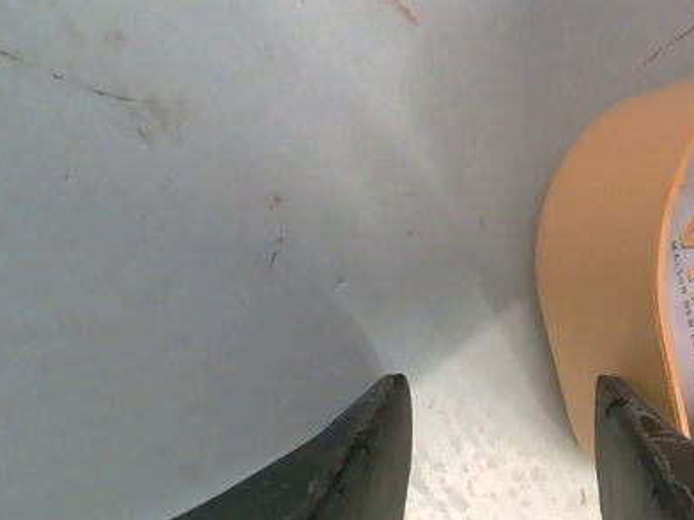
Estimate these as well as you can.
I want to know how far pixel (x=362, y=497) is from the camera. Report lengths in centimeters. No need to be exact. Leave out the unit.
10
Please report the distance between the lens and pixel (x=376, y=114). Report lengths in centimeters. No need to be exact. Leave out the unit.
15
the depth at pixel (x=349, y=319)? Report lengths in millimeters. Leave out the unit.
148
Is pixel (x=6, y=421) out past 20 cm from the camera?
no
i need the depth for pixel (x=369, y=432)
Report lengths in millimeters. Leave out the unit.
109
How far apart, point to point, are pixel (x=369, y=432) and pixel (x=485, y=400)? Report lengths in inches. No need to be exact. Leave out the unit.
2
